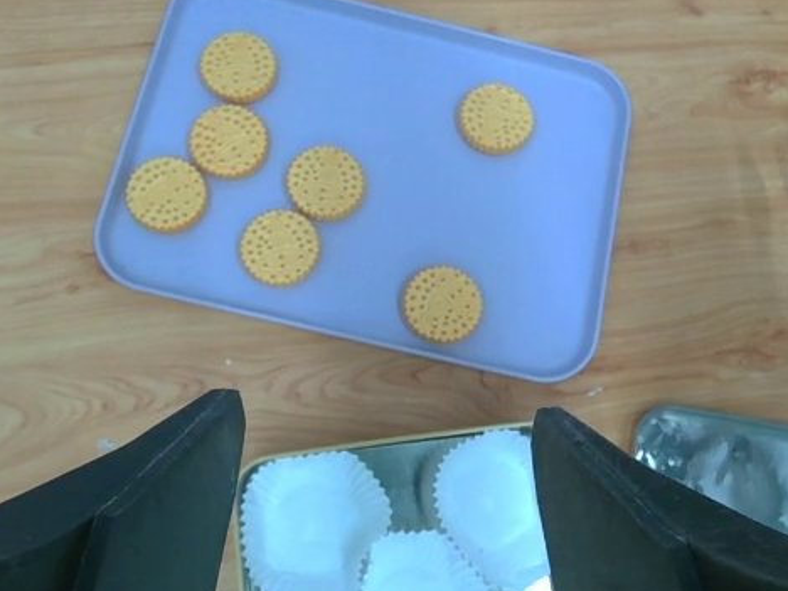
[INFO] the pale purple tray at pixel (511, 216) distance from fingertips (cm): 33.5
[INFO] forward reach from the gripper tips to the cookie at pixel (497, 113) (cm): 32.6
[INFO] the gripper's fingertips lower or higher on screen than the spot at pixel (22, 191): lower
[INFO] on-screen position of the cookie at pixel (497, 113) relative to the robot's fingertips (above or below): above
